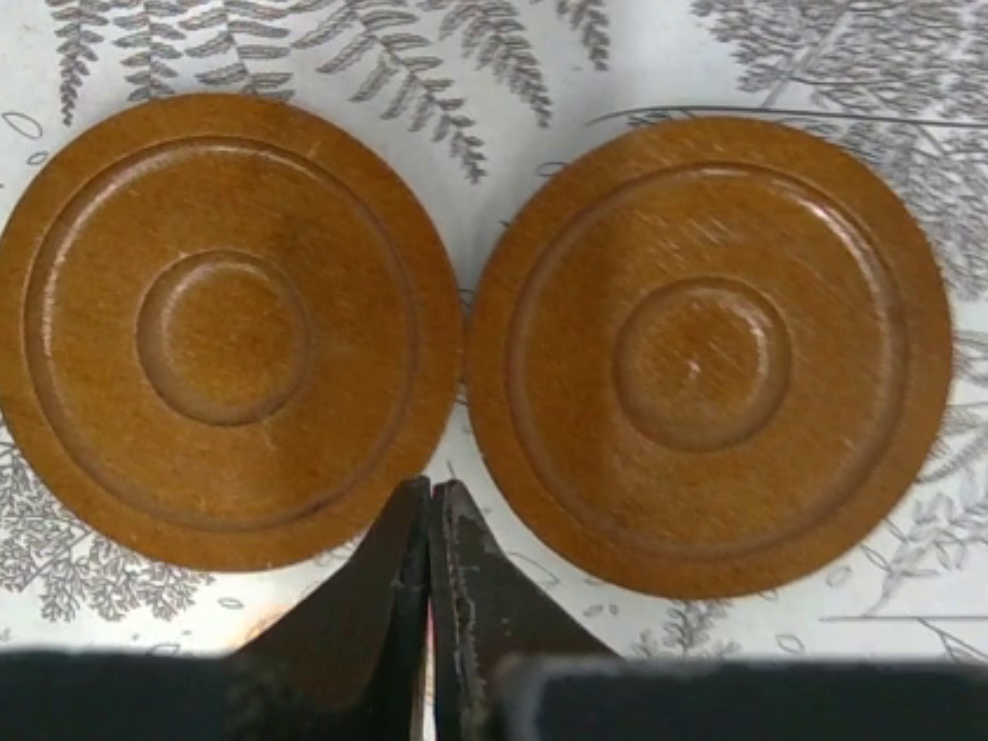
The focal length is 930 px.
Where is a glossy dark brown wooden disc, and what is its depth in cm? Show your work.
Pixel: (706, 368)
Opposite edges: (469, 358), (949, 358)
Apparent size = 949 - 469 = 480 px
Actual size ≈ 10.7 cm
Depth = focal length × actual size / apparent size = 930 × 10.7 / 480 = 20.7 cm
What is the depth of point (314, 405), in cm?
21.2
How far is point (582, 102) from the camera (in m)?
0.208
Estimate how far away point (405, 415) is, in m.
0.209
